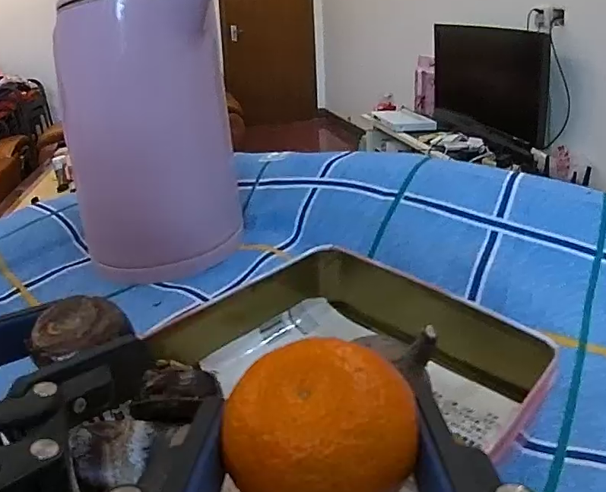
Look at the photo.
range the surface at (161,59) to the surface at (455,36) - 197.4 cm
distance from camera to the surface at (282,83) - 433.1 cm
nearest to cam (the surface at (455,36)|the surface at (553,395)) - The surface at (553,395)
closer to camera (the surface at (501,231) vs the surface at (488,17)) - The surface at (501,231)
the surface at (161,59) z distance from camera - 28.7 cm
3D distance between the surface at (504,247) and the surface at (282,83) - 434.2 cm
